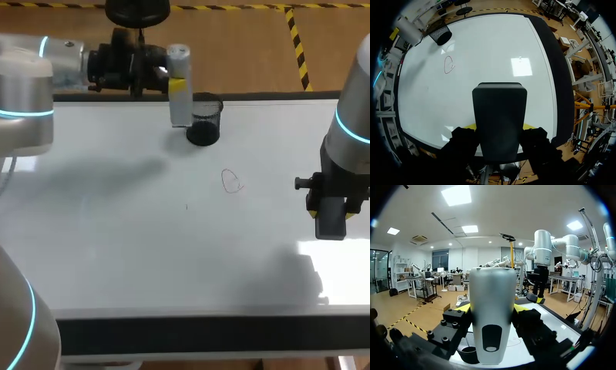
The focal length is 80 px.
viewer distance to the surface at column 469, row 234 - 3.3 meters.
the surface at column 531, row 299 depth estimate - 0.4 meters.
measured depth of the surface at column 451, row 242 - 3.8 meters.
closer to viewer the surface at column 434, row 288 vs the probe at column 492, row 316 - The probe at column 492, row 316.
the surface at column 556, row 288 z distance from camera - 3.5 meters.
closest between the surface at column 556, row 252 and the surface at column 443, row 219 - The surface at column 443, row 219.
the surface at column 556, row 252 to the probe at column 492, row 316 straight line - 7.1 meters.
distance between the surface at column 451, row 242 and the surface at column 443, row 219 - 2.1 meters.
